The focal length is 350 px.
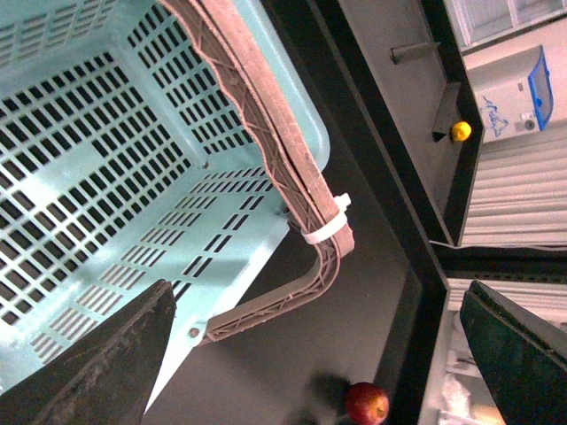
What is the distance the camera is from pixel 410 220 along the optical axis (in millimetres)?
867

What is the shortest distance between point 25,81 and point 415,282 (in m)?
0.95

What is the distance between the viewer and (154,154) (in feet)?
1.47

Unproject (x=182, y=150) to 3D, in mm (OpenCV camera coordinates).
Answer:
(-136, -89, 479)

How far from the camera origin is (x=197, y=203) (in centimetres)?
43.1

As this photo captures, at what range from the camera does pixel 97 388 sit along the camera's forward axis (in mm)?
66

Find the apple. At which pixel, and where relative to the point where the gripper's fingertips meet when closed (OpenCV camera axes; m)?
(367, 402), offset (0.151, 0.334, 0.569)

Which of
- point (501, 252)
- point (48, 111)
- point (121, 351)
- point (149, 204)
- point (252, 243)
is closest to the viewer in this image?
point (121, 351)

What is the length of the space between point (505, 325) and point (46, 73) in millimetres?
448

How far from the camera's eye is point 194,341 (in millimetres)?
252

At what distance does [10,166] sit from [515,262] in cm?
106.2

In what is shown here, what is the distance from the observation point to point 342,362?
70.6 cm

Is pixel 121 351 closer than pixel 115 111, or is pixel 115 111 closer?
pixel 121 351

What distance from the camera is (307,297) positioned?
0.23m

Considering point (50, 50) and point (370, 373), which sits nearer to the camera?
point (50, 50)

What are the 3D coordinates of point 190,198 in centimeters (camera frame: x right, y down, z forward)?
(-11.9, -2.3, 45.3)

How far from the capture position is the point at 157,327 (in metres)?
0.09

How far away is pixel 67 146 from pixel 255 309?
0.29m
